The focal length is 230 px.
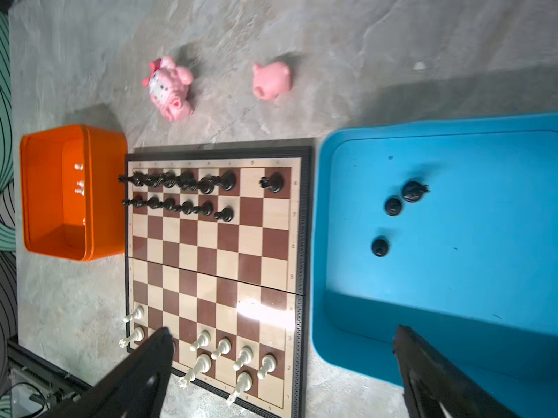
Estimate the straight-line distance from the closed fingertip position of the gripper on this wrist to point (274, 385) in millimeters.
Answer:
217

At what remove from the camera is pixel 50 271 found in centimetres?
48.7

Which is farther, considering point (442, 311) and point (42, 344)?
point (42, 344)

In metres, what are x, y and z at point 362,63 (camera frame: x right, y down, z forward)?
(0.081, -0.133, 0.227)

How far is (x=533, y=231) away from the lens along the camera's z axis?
0.18 meters

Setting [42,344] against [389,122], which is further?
[42,344]

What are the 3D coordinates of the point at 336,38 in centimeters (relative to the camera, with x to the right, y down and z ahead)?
(5.8, -16.2, 23.6)

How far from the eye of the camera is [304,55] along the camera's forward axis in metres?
0.25

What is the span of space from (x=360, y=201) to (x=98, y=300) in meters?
0.47

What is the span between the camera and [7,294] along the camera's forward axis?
572mm

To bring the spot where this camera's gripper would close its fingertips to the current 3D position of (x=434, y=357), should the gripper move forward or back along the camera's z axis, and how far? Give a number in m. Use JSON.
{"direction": "back", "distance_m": 0.020}

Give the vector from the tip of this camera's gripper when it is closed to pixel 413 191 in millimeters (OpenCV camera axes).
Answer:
(113, -63, 103)

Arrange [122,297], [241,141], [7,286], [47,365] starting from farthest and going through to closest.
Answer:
[7,286] → [47,365] → [122,297] → [241,141]

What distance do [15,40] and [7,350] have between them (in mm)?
660

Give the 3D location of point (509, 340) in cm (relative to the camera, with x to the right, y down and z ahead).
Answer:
(18.6, 9.9, 18.8)

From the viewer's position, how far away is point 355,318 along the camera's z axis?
23.8 cm

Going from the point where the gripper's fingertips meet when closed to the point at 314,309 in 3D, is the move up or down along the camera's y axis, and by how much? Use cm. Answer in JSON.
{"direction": "down", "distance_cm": 3.2}

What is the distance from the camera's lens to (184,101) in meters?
0.29

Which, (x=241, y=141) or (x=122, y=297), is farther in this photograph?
(x=122, y=297)

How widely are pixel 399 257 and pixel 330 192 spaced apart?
0.09m

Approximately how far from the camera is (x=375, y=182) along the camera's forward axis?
0.737ft

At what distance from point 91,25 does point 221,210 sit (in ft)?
1.32

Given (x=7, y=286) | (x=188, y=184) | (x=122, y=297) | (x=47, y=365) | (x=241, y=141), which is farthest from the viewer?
(x=7, y=286)

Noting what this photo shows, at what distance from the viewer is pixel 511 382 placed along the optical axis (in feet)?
0.59

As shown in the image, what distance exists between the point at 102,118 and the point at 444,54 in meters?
0.48

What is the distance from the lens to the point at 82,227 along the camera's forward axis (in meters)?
0.43

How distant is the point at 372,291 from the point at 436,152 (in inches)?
5.25
